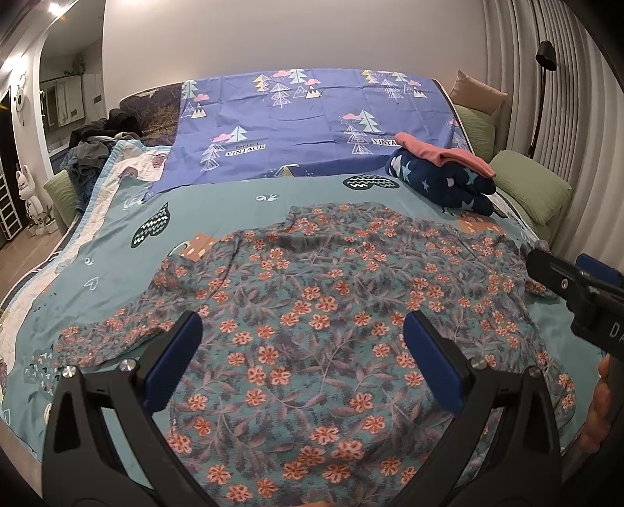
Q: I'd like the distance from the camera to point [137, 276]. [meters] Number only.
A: 0.425
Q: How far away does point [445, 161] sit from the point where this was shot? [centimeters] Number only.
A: 40.8
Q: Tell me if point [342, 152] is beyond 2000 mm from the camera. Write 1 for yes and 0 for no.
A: 0
